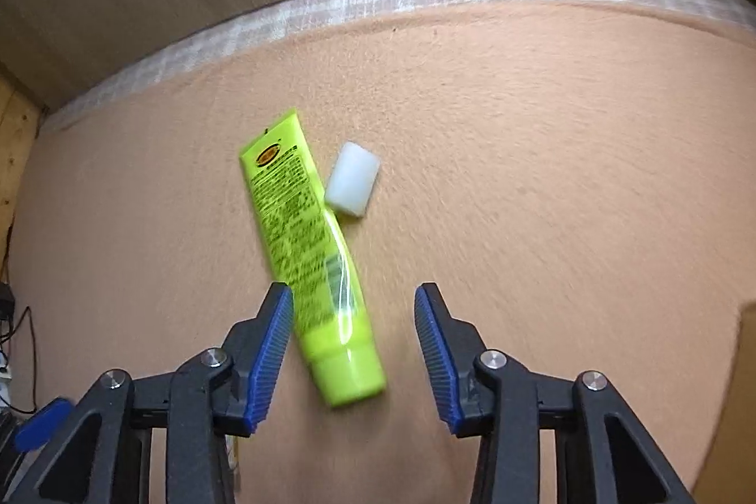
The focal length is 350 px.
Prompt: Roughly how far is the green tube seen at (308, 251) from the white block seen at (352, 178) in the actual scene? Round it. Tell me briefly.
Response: About 4 cm apart.

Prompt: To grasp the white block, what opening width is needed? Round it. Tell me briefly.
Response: Just about 2 cm.

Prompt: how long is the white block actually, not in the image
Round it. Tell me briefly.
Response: I'd put the white block at 3 cm.

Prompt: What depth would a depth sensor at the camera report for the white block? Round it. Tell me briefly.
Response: About 16 cm from the camera.

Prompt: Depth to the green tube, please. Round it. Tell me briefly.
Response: About 15 cm from the camera.

